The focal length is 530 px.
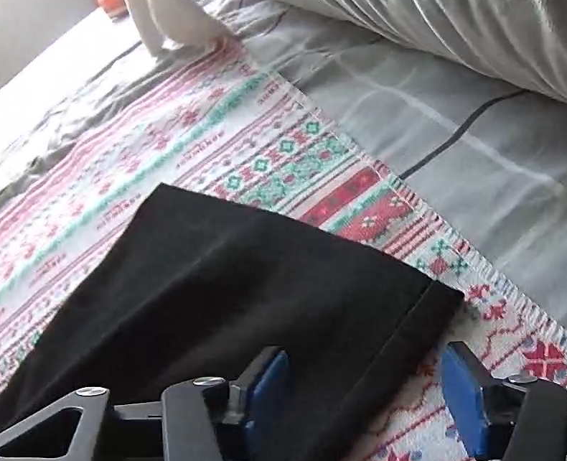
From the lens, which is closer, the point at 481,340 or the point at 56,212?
the point at 481,340

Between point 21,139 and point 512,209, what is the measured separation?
671 millimetres

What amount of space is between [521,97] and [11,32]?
2.307 metres

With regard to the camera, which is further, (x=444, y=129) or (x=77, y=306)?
(x=77, y=306)

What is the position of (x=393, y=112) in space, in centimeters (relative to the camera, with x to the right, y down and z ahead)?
(5.4, -5.9, 25.8)

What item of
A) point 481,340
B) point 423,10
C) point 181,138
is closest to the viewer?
point 481,340

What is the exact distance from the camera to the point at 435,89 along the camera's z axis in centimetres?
25.2

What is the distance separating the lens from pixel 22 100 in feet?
2.904

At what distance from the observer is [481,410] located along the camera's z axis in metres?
0.089

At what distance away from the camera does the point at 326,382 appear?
172 mm

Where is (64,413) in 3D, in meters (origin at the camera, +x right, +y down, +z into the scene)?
(-0.040, 0.032, 0.087)

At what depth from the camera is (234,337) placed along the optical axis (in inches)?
8.02

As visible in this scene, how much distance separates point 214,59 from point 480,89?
0.277 meters

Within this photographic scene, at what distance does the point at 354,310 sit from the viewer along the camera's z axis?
0.597 ft

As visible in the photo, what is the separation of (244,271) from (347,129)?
95 millimetres

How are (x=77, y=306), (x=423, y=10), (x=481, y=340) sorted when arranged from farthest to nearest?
(x=77, y=306), (x=423, y=10), (x=481, y=340)

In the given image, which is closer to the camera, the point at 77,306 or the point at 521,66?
the point at 521,66

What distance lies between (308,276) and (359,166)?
2.60 inches

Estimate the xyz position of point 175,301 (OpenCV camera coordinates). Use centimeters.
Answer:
(-4.8, 3.0, 22.9)

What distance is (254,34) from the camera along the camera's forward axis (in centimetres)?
44.3

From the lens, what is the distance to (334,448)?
0.512 feet

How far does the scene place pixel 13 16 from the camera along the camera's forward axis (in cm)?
193.4

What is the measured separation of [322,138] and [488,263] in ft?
0.425
